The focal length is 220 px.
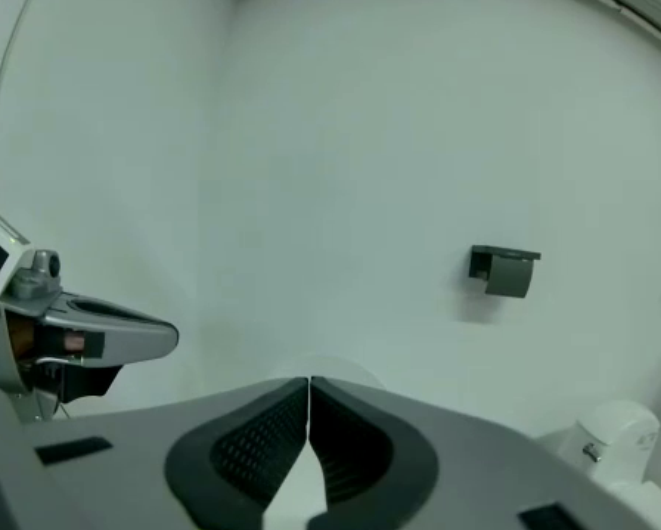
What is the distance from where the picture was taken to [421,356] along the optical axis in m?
0.686

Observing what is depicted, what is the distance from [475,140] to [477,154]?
0.152ft

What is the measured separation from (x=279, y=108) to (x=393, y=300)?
82.6 cm

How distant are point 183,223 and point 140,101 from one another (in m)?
0.503

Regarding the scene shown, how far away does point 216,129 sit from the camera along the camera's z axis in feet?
2.719

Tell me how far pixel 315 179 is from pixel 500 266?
627 millimetres

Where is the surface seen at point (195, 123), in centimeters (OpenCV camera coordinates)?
(-58.5, -63.1, 78.5)

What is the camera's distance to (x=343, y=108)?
69.6cm

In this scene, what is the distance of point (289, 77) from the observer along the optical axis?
2.404 ft

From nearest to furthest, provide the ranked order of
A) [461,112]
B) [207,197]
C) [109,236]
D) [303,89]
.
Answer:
[109,236]
[461,112]
[303,89]
[207,197]

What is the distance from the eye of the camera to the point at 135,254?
1.980ft

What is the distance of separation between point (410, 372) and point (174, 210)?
3.525ft

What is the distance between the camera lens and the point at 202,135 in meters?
0.841

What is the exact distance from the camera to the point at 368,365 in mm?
730

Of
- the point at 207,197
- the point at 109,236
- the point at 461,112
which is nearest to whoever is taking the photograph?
the point at 109,236

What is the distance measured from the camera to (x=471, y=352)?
0.646m

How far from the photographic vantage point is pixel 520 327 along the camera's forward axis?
602 millimetres

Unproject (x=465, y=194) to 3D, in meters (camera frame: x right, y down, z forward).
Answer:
(0.421, -0.220, 0.625)

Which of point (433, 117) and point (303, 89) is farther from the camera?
point (303, 89)

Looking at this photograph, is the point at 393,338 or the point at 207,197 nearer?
the point at 393,338

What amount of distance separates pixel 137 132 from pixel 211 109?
0.410m

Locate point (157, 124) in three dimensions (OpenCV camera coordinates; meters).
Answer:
(-0.630, -0.526, 0.605)

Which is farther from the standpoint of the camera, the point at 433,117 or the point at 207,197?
the point at 207,197
